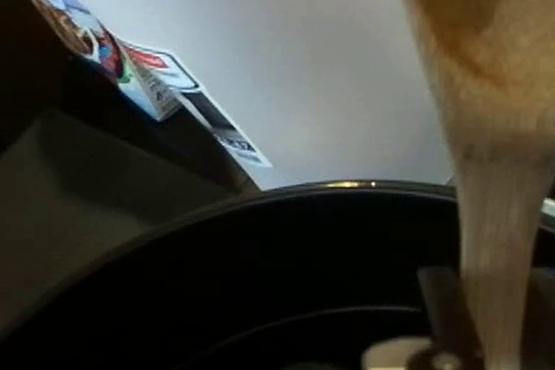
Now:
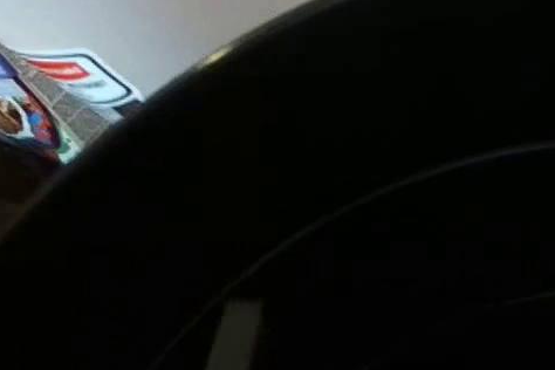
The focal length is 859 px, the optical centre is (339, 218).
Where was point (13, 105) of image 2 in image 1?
[88, 35]
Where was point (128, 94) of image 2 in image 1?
[195, 87]
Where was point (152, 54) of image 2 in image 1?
[221, 64]
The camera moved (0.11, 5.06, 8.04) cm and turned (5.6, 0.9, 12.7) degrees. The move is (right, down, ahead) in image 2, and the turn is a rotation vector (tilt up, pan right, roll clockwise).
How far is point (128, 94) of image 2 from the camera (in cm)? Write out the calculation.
Match in image 1: (195, 87)
Lens distortion: small
With the camera's turn undone = (195, 87) rotated by (-5.6, -0.9, -12.7) degrees = (166, 207)
Parallax in y = 207 - 94 = 113 px
Pixels from centre = 207 - 218 = -11 px
Depth = (focal length · move down - pixels from centre · move ahead) / parallax = (859 · 5.06 - (-11) · 8.04) / 113 = (4346.54 - (-88.44)) / 113 = 4434.98 / 113 = 39.2 cm
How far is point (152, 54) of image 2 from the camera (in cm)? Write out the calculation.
Match in image 1: (221, 64)
Lens distortion: small
With the camera's turn undone = (221, 64) rotated by (-5.6, -0.9, -12.7) degrees = (187, 179)
Parallax in y = 179 - 54 = 125 px
Pixels from centre = 179 - 218 = -39 px
Depth = (focal length · move down - pixels from centre · move ahead) / parallax = (859 · 5.06 - (-39) · 8.04) / 125 = (4346.54 - (-313.56)) / 125 = 4660.1 / 125 = 37.3 cm
